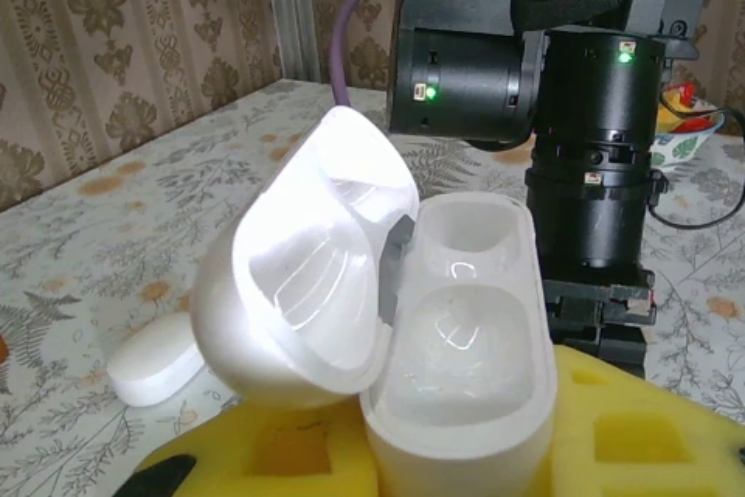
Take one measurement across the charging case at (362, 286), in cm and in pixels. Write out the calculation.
Real size: about 4.1 cm
Opposite edges: (258, 196), (547, 445)
Size in the image = sqrt((547 - 258)^2 + (445 - 196)^2) = 381 px
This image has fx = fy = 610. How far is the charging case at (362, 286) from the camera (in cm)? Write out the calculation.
Depth = focal length * real size / size in the image = 610 * 4.1 / 381 = 6.6 cm
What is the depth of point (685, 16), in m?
0.239
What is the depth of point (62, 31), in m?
0.592
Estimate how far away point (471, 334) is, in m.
0.070
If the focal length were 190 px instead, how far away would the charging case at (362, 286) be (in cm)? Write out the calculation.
Depth = focal length * real size / size in the image = 190 * 4.1 / 381 = 2.0 cm
